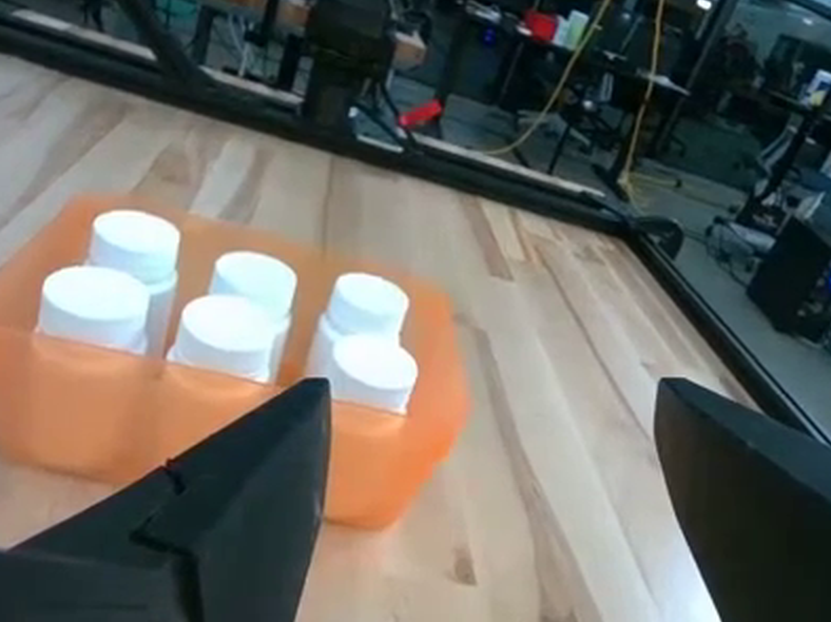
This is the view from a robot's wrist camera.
Sideways, where's the orange basket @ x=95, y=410 compared to the fingertips, in cm? Positive means left.
13.4
Along the gripper's pointing direction, would the orange basket lie beyond a 5 cm advance?
Yes.
